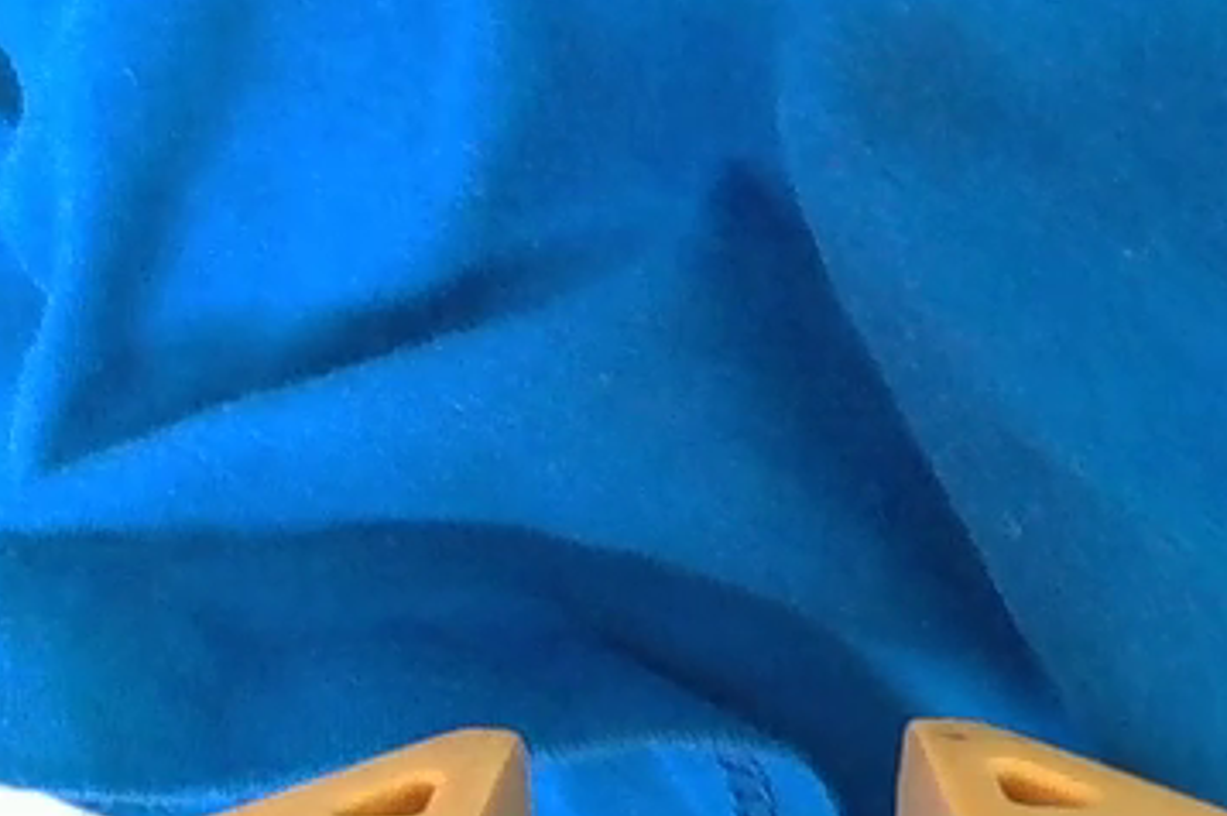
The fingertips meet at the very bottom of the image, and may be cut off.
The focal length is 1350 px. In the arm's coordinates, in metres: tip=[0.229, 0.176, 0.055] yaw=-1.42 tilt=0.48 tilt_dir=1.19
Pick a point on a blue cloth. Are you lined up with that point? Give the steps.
Blue cloth: pixel (683, 132)
Going straight down, the gripper lands at: (811, 668)
Error right in the picture ≈ -0.011 m
Error up in the picture ≈ 0.044 m
Picture right, in the arm's axes = (cos(yaw), sin(yaw)) = (cos(-1.42), sin(-1.42)) = (0.150, -0.989)
Picture up, in the arm's axes = (-sin(yaw), cos(yaw)) = (0.989, 0.150)
Move = error right × picture right + error up × picture up = -0.011 × (0.150, -0.989) + 0.044 × (0.989, 0.150) = (0.042, 0.017) m
Goal = tip + move = (0.229, 0.176) + (0.042, 0.017) = (0.271, 0.193) m
Distance to move = √(0.042² + 0.017²) = 0.045 m
Lined up (within 0.02 m)? 0.045 ≥ 0.02, so no
